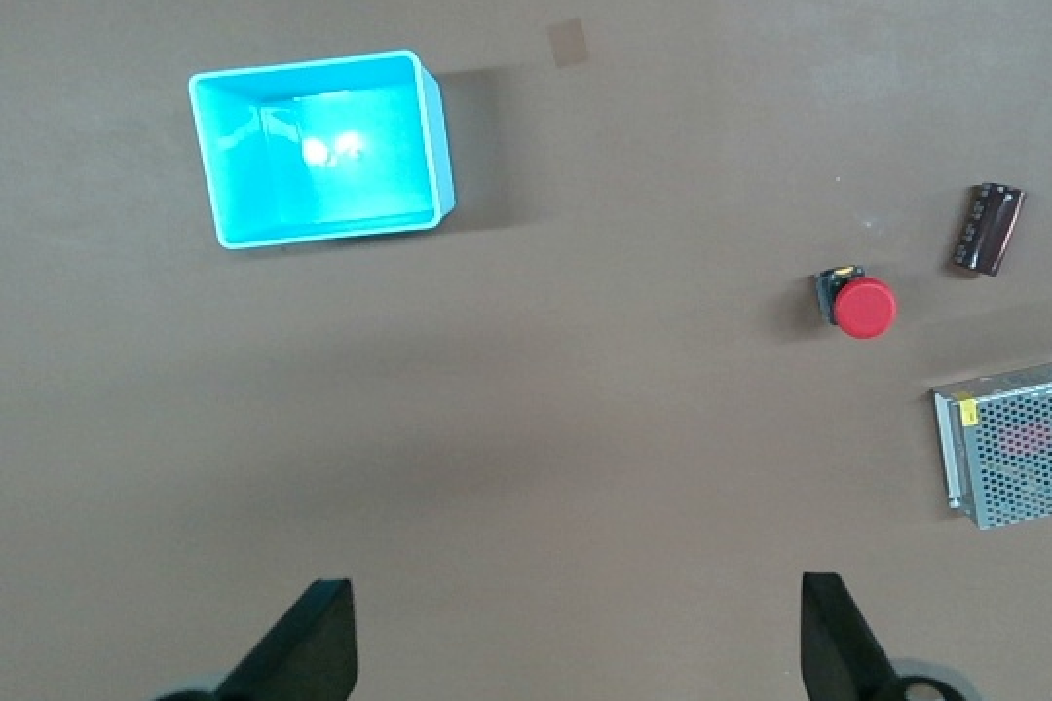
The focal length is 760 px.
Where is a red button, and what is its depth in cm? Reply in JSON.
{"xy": [864, 308], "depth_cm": 47.4}
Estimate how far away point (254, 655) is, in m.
0.119
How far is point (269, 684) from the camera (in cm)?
11.5
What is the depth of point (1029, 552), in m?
0.580
